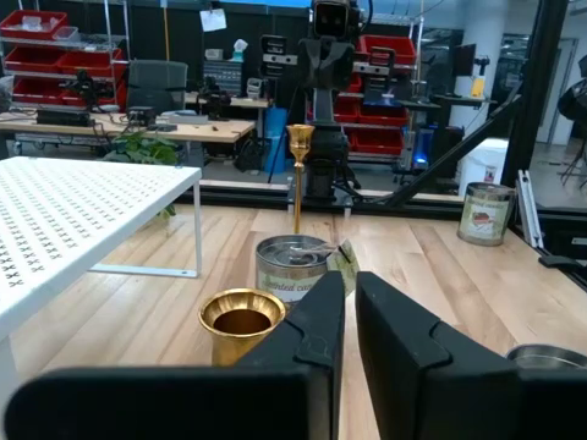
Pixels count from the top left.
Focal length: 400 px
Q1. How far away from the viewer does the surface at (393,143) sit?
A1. approximately 4504 millimeters

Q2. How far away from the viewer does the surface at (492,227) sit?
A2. approximately 628 millimeters

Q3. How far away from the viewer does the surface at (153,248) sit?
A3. approximately 576 millimeters

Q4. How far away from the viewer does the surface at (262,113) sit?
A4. approximately 4502 millimeters

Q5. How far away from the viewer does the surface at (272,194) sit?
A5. approximately 807 millimeters

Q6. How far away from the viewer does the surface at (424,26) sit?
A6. approximately 4196 millimeters

